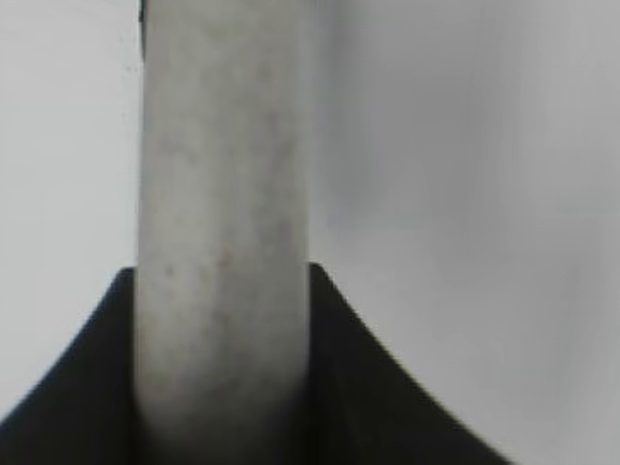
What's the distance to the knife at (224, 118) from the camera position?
about 80 millimetres
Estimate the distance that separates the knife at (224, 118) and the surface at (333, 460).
about 33 millimetres
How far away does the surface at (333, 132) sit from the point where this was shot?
about 270 millimetres
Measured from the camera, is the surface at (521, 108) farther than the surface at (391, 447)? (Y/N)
Y
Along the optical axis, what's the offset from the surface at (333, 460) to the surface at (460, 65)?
about 188 millimetres
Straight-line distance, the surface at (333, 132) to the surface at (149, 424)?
about 193 millimetres
